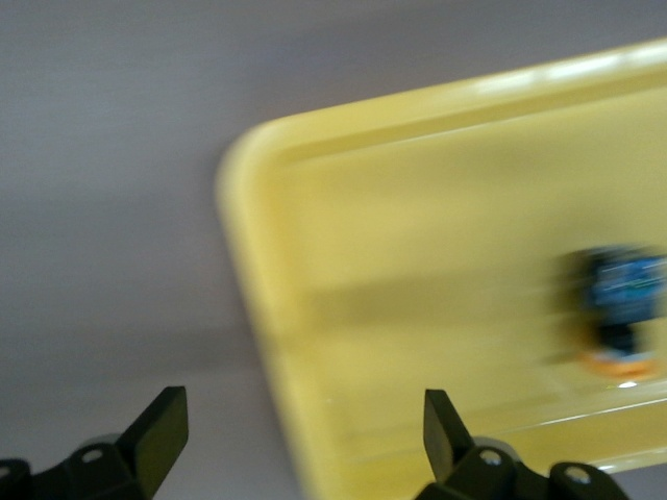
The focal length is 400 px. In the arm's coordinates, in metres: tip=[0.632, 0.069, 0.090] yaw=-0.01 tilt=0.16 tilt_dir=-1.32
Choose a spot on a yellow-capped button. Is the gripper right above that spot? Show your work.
Yellow-capped button: pixel (620, 313)
Spot straight below the gripper: (311, 313)
Gap right in the image ≈ 0.179 m
Gap up in the image ≈ 0.004 m
Image right, in the arm's axes = (cos(yaw), sin(yaw)) = (cos(-0.01), sin(-0.01)) = (1.000, -0.010)
Image up, in the arm's axes = (-sin(yaw), cos(yaw)) = (0.010, 1.000)
Move = gap right × image right + gap up × image up = 0.179 × (1.000, -0.010) + 0.004 × (0.010, 1.000) = (0.179, 0.002) m
New position = tip + move = (0.632, 0.069) + (0.179, 0.002) = (0.811, 0.071) m
Length of the move = √(0.179² + 0.002²) = 0.179 m
Lined up (within 0.02 m)? 0.179 ≥ 0.02, so no
